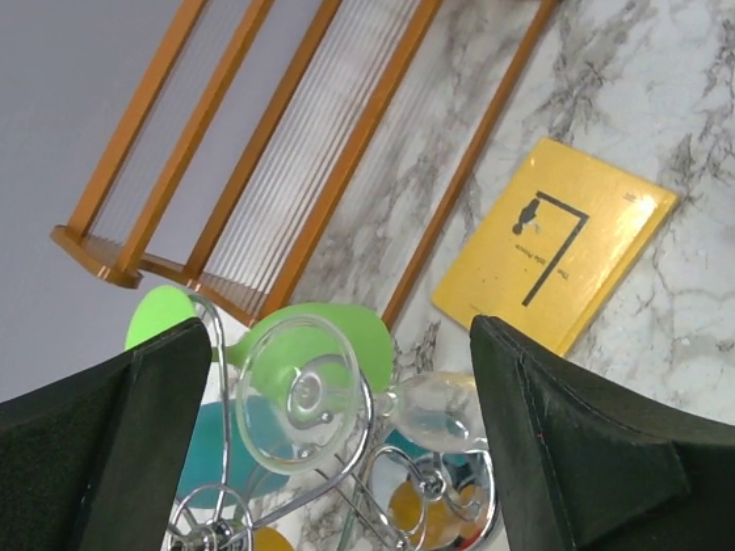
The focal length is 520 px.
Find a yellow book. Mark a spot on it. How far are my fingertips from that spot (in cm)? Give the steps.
Where the fingertips would meet: pixel (339, 328), depth ≈ 14.9 cm
Yellow book: pixel (574, 218), depth ≈ 51.1 cm
Ahead = object depth − fingertip depth = 51.1 − 14.9 = 36.2 cm
Right of the fingertips ≈ 21.6 cm
Down from the fingertips ≈ -6.4 cm
Total distance = √(ahead² + right² + down²) = √(36.2² + 21.6² + (-6.4)²) = 42.6 cm
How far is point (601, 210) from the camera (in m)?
0.501
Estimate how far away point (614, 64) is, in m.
0.547
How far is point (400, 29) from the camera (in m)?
0.703
